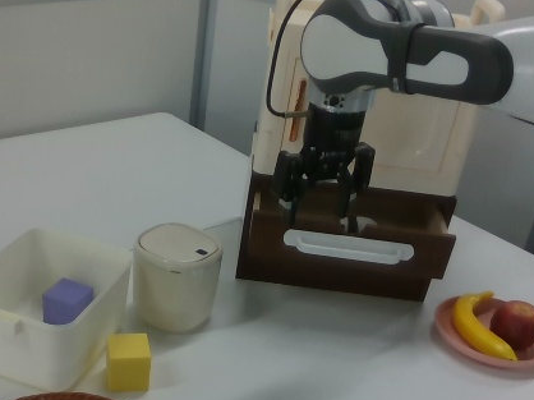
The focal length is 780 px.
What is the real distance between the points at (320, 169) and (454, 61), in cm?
32.6
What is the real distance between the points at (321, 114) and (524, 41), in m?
0.33
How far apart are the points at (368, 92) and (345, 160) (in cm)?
11.1
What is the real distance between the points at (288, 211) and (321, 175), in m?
0.07
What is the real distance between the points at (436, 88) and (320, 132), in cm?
26.8
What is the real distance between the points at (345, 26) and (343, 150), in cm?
22.8
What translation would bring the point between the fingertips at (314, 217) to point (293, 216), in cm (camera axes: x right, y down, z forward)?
-3.5, 0.2, -3.3
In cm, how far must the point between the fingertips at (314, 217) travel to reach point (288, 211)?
5.6
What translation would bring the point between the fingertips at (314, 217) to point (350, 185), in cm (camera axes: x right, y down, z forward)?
4.6, -4.2, -2.2
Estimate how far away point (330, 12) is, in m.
0.81
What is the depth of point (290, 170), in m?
1.02
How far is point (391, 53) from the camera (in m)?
0.76
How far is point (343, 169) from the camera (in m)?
1.05
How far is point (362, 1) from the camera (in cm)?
82.0
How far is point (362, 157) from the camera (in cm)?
106.8
